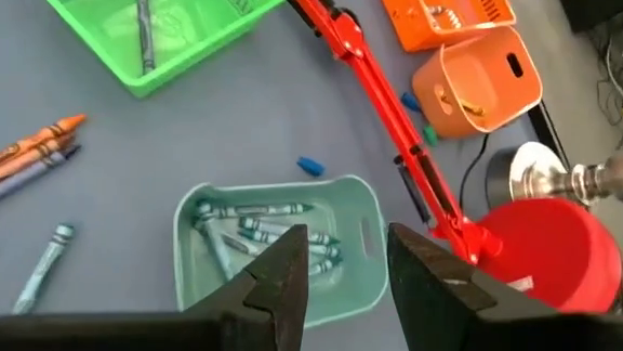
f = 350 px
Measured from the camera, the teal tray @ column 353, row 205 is 30.1 cm away.
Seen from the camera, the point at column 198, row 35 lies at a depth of 31.1 cm.
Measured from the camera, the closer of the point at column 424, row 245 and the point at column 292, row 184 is the point at column 424, row 245.
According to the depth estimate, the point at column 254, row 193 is 27.5 cm from the camera.
